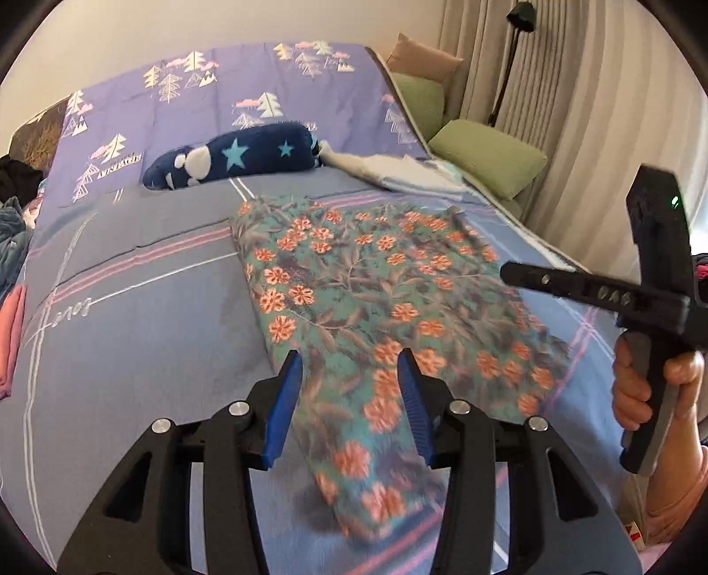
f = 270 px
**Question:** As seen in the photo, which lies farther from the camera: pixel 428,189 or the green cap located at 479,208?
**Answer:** not in view

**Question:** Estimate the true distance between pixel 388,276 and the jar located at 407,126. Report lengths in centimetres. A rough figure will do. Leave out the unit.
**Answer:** not in frame

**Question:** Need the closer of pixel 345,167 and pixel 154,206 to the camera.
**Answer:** pixel 154,206

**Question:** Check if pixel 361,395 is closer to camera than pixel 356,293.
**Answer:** yes

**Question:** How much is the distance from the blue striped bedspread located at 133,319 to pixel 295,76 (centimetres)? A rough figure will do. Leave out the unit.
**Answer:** 112

